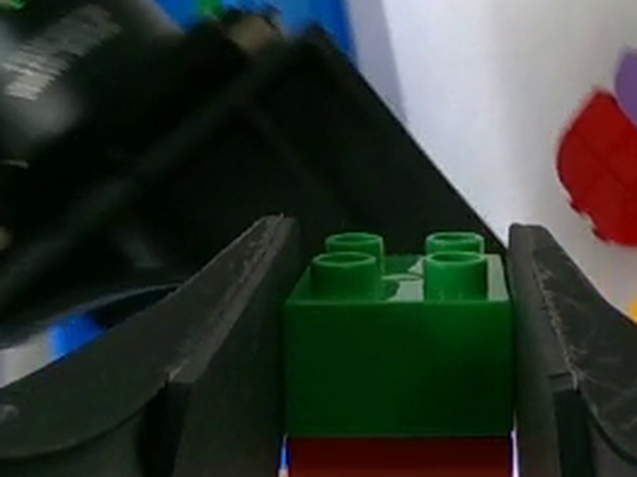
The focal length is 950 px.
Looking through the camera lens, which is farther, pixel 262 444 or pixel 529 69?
pixel 529 69

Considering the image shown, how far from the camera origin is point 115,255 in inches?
8.52

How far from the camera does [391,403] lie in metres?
0.135

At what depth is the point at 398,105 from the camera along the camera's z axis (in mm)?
493

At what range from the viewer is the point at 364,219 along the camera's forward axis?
0.727ft

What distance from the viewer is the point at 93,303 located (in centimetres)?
21.6

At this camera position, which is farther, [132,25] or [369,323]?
[132,25]

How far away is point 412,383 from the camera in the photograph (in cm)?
13.4

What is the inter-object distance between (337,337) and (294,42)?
9.7 cm

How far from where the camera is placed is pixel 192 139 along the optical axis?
0.703 ft

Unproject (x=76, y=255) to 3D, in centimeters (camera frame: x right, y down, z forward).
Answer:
(-5.2, 0.3, 21.5)

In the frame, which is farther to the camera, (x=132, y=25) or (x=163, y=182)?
(x=132, y=25)

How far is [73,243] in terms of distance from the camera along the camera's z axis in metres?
0.213

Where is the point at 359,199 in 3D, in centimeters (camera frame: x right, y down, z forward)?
(1.0, -0.9, 22.2)

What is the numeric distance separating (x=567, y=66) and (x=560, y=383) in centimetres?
35.1

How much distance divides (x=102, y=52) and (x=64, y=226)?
0.051 meters

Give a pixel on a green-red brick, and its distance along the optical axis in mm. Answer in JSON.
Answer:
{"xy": [400, 325], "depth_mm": 133}

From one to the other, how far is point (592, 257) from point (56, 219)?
9.68 inches
